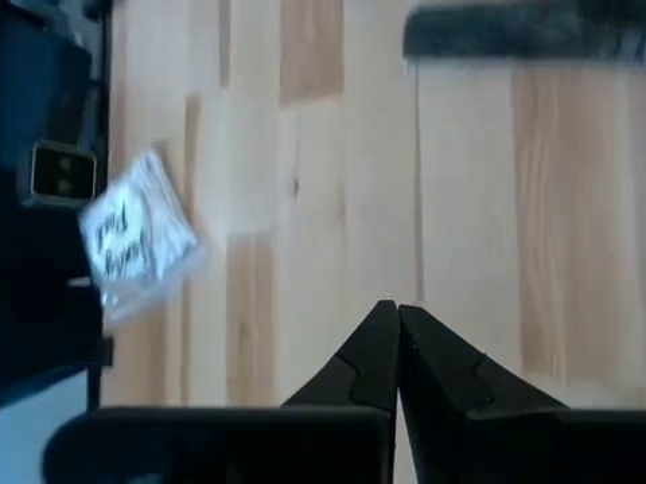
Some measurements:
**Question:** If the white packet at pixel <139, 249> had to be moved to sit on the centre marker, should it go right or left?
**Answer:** right

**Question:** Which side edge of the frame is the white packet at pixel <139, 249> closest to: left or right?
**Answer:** left

